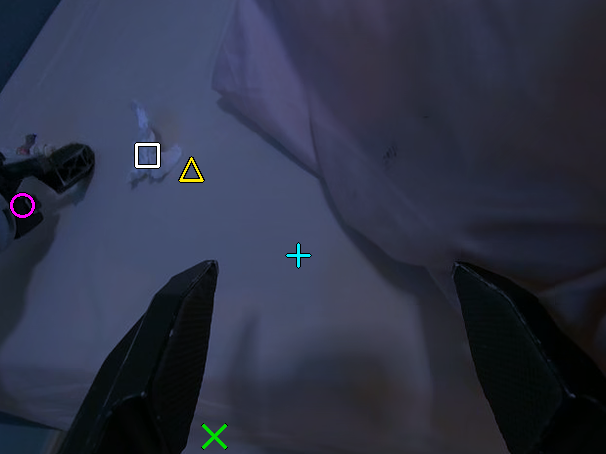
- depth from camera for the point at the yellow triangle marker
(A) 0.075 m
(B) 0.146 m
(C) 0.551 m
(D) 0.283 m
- D
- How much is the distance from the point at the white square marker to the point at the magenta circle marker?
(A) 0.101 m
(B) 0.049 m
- A
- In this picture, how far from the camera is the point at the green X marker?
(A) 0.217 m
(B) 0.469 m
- A
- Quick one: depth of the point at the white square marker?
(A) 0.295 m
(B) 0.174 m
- A
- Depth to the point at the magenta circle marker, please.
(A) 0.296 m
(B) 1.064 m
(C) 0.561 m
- A
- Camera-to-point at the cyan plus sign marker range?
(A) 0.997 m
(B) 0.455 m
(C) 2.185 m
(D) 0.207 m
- D
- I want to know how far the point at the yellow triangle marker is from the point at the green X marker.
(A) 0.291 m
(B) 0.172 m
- B
